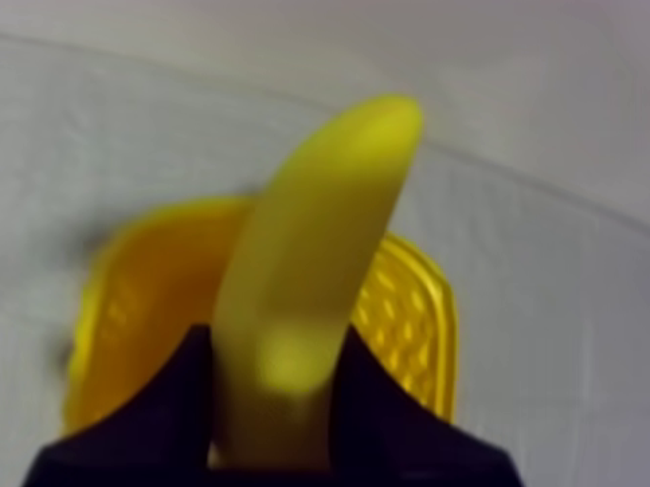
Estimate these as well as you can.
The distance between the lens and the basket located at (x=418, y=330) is 0.277 m.
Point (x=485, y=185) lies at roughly 0.422 m from the camera.
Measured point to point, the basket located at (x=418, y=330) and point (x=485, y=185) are 0.193 m apart.
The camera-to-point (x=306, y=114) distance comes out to 0.374 m.
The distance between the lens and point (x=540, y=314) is 0.412 m.
